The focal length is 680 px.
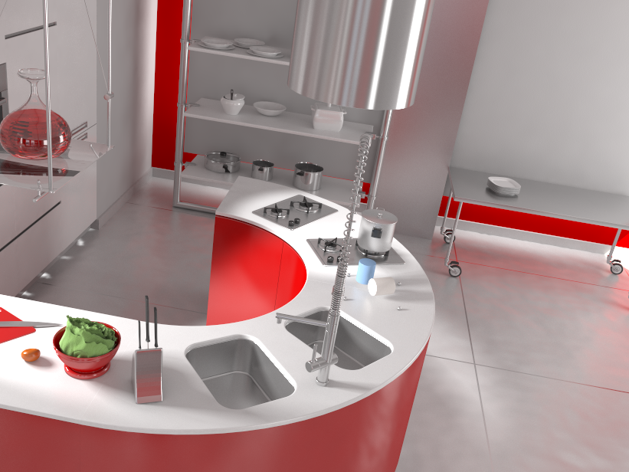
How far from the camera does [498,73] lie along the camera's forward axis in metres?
5.46

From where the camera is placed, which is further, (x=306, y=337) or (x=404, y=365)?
(x=306, y=337)

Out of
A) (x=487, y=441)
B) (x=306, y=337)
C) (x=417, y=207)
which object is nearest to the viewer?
(x=306, y=337)

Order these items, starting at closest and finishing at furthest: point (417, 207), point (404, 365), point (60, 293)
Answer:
1. point (404, 365)
2. point (60, 293)
3. point (417, 207)

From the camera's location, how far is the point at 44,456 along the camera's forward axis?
88.0 inches

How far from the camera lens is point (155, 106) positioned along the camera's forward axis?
6.20 m

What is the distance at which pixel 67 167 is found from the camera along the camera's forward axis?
2.08 meters

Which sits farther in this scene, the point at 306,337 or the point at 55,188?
the point at 306,337

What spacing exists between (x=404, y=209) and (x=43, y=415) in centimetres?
420

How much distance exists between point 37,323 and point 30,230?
1.80m

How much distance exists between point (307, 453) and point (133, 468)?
61 centimetres

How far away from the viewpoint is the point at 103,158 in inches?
205

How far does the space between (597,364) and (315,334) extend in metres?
2.44

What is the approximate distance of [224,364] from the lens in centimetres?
274

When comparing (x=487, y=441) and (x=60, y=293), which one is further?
(x=60, y=293)

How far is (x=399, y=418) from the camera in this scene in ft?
9.44

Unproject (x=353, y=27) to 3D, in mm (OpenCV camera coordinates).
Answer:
(171, -914, 3004)

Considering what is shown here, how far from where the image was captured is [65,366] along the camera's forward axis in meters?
2.35

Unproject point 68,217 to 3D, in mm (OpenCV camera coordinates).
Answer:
(-1730, -127, 4727)

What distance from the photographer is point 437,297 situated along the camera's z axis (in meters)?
5.08

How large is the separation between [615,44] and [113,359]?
456 centimetres

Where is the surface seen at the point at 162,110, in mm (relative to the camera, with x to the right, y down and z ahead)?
(-1400, -1150, 6206)

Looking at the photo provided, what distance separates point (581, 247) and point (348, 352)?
13.1 feet
